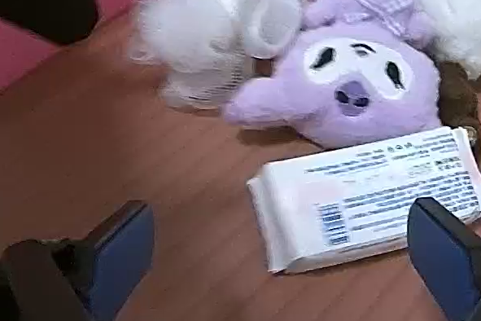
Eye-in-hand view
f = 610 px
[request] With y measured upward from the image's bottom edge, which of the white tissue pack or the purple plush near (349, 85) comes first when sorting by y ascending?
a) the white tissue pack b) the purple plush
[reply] a) the white tissue pack
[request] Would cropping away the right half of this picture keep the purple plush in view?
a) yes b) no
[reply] b) no
